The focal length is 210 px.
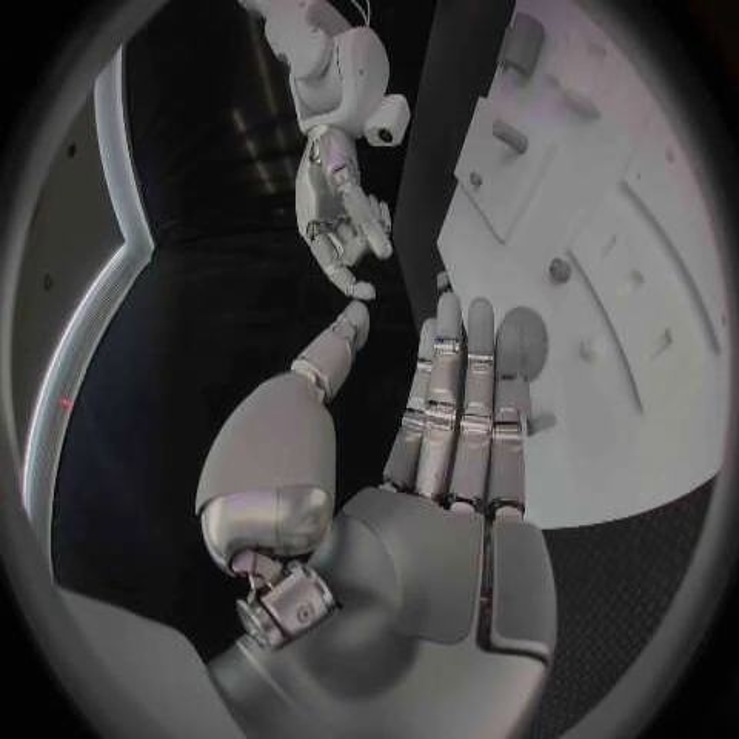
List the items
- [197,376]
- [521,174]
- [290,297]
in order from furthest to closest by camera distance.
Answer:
[290,297]
[197,376]
[521,174]

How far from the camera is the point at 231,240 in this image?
1239mm

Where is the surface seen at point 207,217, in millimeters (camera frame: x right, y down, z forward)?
(-1297, -965, 1189)

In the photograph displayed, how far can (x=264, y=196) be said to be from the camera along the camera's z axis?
118.9cm

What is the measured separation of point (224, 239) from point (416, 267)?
1.582 metres

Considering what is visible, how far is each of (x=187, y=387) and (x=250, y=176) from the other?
115.8 centimetres

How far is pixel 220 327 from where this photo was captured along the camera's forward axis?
2.829 feet

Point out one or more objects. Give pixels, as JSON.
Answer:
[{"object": "disc", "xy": [522, 341]}]

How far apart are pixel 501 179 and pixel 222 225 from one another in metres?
1.857

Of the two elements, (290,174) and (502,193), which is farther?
(290,174)

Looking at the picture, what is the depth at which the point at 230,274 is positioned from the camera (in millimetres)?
1059

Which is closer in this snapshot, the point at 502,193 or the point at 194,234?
the point at 502,193

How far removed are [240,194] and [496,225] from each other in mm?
1672

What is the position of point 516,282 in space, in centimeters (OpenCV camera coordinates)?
(15.3, -7.4, 18.2)

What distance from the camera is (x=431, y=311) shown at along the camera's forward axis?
1.231ft

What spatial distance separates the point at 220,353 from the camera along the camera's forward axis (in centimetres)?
79.1

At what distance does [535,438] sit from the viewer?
0.519 feet

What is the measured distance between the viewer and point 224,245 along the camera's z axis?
1.205 m
